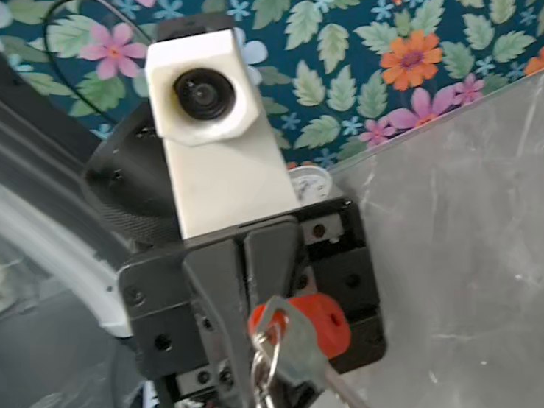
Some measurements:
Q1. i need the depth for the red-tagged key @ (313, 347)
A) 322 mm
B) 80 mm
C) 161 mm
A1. C) 161 mm

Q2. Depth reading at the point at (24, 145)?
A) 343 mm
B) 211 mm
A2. A) 343 mm

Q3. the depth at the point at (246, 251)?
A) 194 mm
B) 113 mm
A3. A) 194 mm

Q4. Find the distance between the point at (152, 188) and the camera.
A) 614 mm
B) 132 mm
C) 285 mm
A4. C) 285 mm

